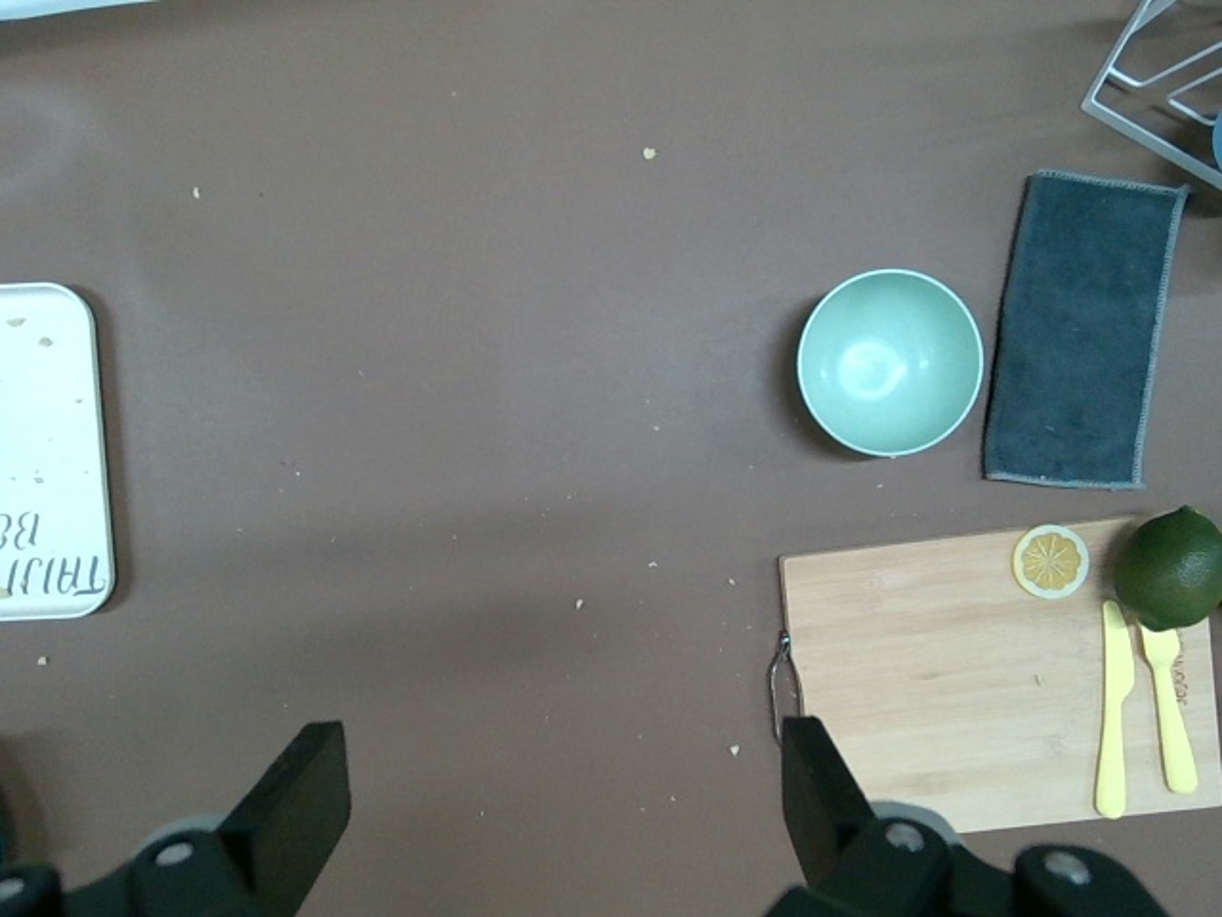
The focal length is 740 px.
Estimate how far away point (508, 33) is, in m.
0.571
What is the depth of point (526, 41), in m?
0.571
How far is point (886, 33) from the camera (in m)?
0.569
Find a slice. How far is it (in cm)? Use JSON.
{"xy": [1051, 562], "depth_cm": 57.0}
